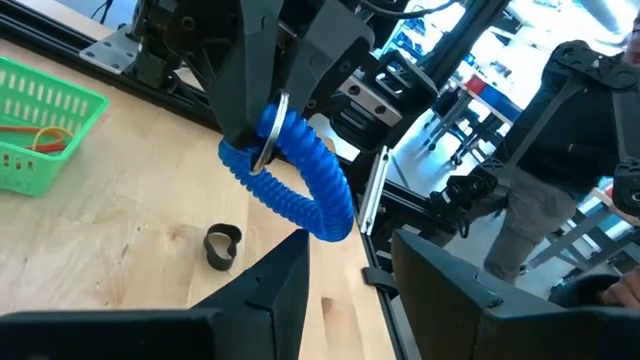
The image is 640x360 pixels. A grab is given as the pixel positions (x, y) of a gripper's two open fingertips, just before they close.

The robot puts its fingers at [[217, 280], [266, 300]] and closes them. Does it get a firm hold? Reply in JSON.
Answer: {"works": false, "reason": "misses"}

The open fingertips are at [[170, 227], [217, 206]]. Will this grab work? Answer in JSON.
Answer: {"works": false, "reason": "misses"}

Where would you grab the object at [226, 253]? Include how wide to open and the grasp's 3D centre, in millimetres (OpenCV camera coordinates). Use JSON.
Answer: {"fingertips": [[192, 237], [243, 257]], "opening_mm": 55, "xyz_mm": [-106, 66, 329]}

